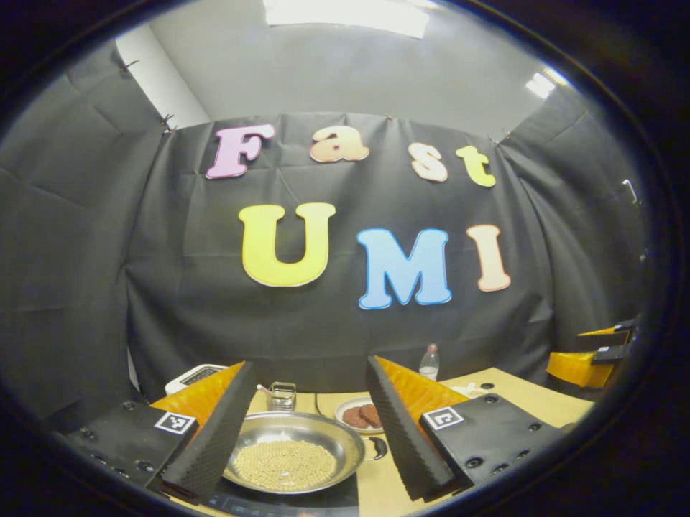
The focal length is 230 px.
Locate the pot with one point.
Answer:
(294, 452)

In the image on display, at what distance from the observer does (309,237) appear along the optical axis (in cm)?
78.6

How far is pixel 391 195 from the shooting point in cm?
88.3

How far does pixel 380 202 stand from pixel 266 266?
1.664 feet

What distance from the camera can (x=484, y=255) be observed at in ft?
2.835

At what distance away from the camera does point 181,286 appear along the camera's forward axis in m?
0.669

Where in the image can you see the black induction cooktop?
(340, 499)

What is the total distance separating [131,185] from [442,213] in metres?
1.370

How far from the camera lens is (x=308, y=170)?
0.870 meters

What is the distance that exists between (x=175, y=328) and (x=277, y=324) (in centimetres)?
40.0

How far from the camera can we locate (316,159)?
2.919 ft

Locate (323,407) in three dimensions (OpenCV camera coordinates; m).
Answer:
(-0.043, 0.544, 0.592)

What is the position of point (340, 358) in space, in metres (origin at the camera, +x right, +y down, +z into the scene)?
(-0.004, 0.399, 0.740)

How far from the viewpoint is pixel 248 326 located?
27.58 inches

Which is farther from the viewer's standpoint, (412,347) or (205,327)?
(412,347)

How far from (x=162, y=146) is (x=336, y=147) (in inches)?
37.40

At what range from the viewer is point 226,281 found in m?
0.708

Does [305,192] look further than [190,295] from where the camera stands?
Yes

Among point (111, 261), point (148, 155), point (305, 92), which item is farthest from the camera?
point (305, 92)
